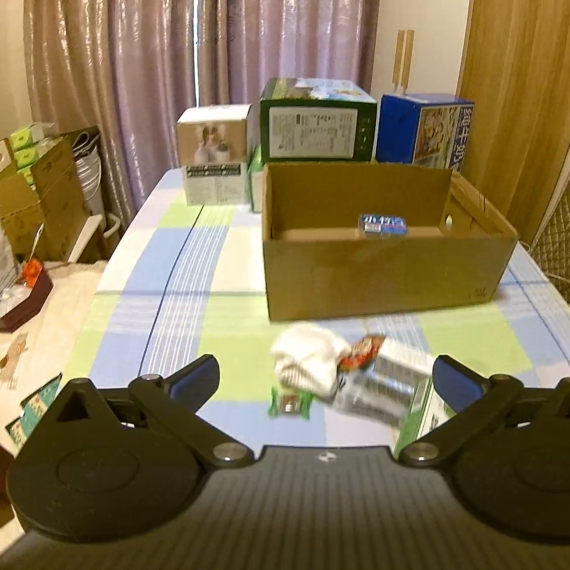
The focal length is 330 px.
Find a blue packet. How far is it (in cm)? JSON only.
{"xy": [382, 225], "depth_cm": 54.9}
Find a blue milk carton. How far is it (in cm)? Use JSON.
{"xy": [425, 130], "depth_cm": 57.8}
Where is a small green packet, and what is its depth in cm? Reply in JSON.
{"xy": [290, 403], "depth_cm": 32.5}
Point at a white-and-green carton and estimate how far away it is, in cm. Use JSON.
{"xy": [433, 416], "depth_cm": 28.0}
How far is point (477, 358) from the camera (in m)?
0.39
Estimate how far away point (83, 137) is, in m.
1.10
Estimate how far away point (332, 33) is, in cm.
118.8
